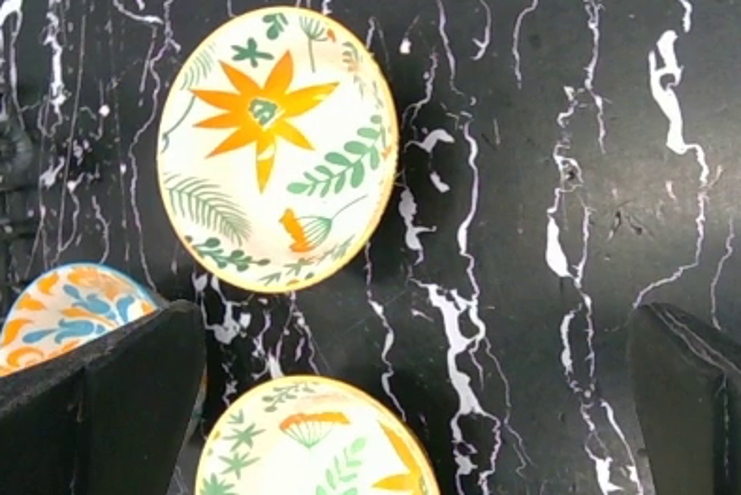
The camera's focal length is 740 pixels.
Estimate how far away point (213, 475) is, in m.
0.332
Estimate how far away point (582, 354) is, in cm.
32.6
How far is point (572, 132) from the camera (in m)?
0.328
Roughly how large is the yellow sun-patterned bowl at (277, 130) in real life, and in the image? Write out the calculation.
Physical span ~ 12.2 cm
Opposite edges: (278, 8), (278, 290)
Span in the image = 290 - 8 = 282 px
